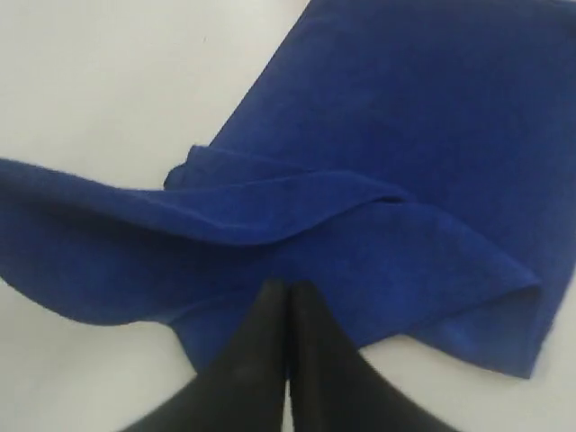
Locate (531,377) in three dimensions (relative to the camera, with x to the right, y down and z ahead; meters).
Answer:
(0.133, 0.099, 0.244)

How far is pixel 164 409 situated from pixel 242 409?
1.1 centimetres

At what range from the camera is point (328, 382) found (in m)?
0.07

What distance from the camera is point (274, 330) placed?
0.09 m

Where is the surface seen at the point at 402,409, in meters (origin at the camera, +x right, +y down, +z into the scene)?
(0.017, 0.031, 0.064)

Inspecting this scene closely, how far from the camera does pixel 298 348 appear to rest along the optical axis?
86mm

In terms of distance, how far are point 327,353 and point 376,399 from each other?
15 mm

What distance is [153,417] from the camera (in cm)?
6.1

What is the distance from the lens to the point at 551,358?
0.25m

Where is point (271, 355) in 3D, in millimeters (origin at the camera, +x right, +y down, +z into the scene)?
(-3, 29, 81)

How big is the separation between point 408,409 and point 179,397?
0.109ft

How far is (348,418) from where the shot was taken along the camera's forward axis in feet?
0.20

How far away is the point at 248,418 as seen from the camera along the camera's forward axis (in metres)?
0.06

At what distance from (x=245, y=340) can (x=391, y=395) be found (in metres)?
0.03

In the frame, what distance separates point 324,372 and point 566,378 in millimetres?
229

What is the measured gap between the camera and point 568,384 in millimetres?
239

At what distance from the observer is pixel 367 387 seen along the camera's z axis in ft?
0.23
